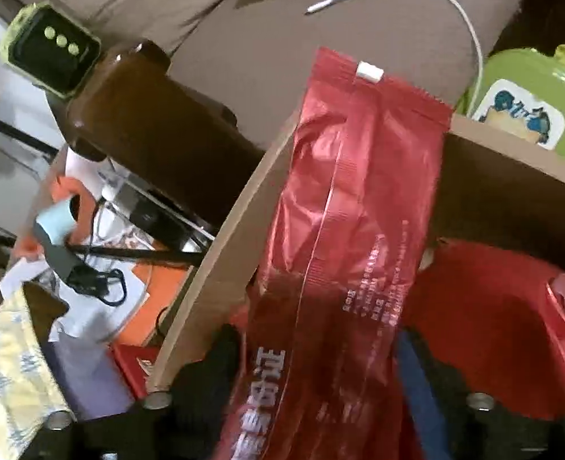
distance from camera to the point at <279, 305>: 10.7 cm
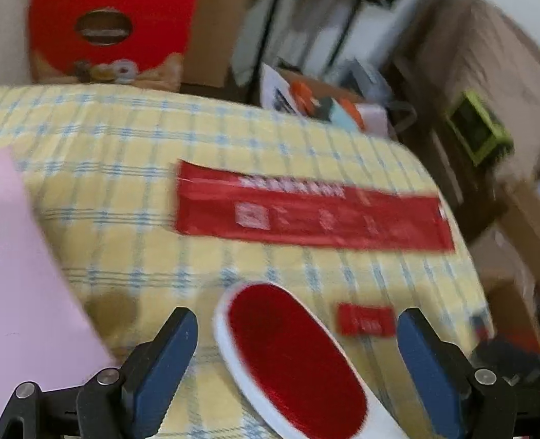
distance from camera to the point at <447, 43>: 73.7 cm
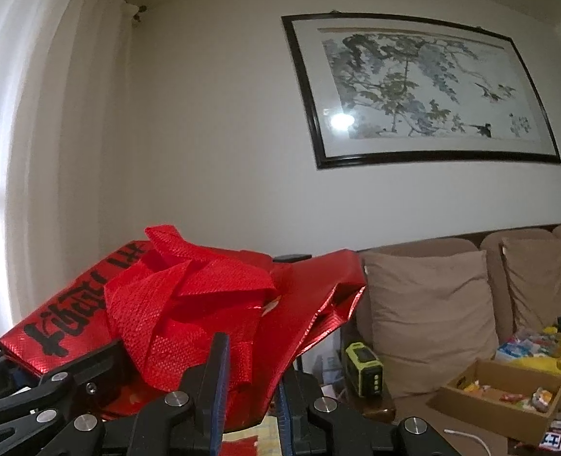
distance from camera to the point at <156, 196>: 134.1 cm
